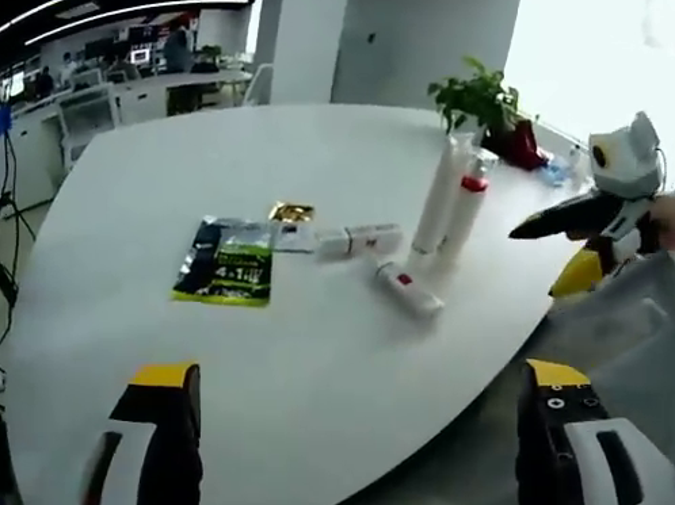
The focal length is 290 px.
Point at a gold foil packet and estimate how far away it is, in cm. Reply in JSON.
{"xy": [290, 213], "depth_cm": 43.8}
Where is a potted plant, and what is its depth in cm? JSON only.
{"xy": [480, 98], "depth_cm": 89.5}
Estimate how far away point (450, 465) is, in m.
0.183
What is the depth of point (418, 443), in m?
0.195
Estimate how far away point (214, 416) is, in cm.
18.4
